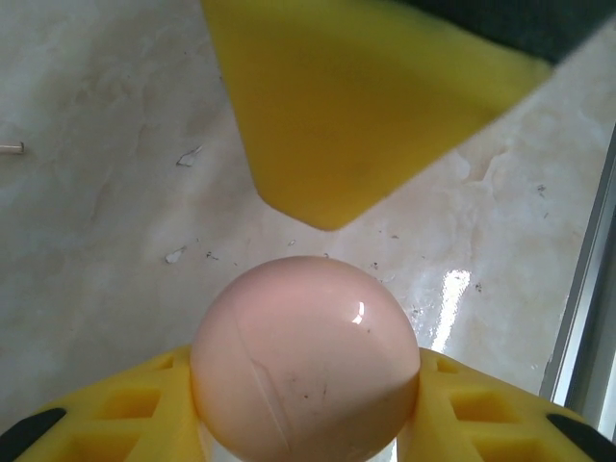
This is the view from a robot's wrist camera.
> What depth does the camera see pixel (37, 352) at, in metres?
0.170 metres
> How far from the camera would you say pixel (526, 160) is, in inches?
8.7 inches
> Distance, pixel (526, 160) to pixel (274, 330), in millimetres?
211 millimetres
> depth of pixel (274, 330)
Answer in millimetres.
70 millimetres
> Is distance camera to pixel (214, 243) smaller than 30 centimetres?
Yes
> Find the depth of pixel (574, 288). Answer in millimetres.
204 millimetres
